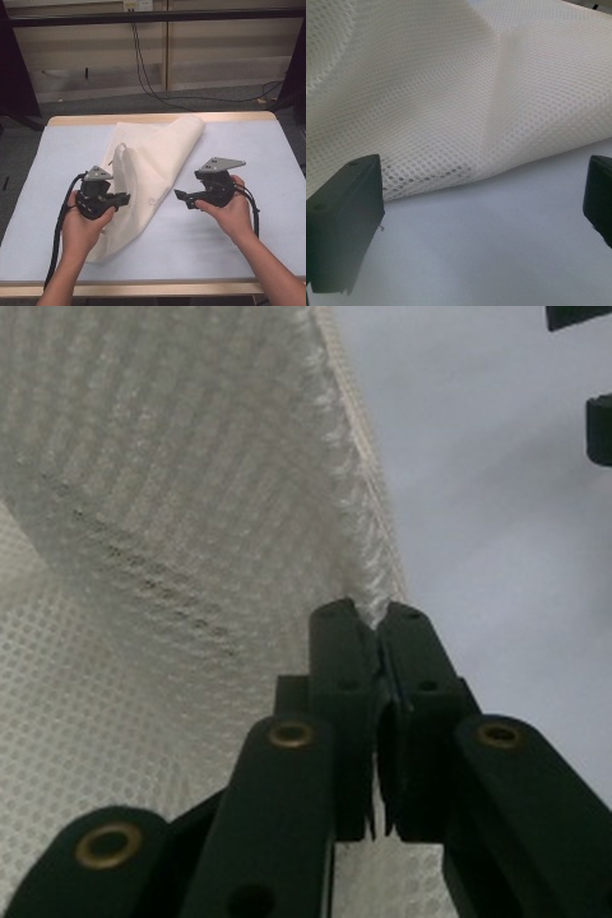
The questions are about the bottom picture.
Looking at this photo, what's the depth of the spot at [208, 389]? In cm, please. 9.5 cm
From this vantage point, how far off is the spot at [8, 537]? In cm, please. 19.6 cm
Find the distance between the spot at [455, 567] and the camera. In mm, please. 230 mm
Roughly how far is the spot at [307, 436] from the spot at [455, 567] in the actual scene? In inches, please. 5.8 in
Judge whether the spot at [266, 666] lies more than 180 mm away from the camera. no
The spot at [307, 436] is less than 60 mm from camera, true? no
